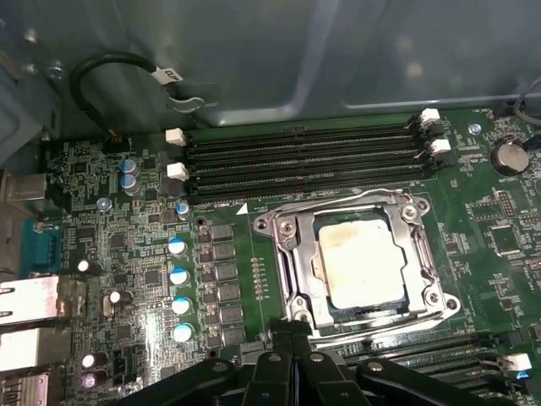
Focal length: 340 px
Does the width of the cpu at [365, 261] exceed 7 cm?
No
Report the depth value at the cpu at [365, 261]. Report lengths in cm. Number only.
17.5
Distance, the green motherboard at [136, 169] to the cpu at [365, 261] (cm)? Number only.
13.3
